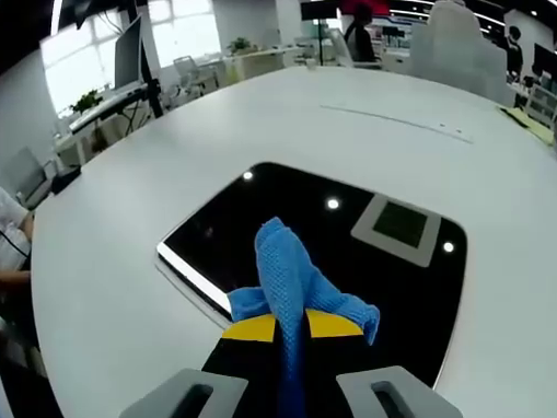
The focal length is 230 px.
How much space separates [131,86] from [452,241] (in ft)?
2.803

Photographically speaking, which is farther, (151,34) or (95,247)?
(151,34)

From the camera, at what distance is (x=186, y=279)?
0.156 metres

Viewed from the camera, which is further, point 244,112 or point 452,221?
point 244,112

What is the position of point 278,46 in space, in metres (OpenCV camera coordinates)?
(-0.004, -3.045, 3.550)

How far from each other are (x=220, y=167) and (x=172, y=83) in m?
5.044

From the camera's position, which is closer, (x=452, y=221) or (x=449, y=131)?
(x=452, y=221)

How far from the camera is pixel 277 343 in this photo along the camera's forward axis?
0.277ft

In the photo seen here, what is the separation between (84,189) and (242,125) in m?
0.329

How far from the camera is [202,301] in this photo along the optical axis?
5.60 inches

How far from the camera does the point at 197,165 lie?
0.965ft

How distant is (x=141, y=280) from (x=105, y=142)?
12.501 ft

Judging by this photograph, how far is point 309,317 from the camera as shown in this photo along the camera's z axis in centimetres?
9.2

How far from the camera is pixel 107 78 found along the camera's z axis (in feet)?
9.563

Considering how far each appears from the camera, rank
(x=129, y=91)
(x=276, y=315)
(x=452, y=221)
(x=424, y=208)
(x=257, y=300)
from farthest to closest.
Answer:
1. (x=129, y=91)
2. (x=424, y=208)
3. (x=452, y=221)
4. (x=257, y=300)
5. (x=276, y=315)

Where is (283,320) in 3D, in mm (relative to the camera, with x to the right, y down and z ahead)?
(2, 51, 98)

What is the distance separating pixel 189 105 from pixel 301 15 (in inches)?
144.53

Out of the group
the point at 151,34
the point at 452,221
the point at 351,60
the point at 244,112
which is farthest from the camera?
the point at 151,34

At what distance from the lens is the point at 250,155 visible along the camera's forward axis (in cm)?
29.2

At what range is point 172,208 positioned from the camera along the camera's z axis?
23.1 centimetres

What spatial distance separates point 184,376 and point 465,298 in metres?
0.170

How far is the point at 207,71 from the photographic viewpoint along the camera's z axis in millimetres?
3594

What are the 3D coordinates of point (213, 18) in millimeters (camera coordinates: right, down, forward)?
(-1526, -4510, 3898)
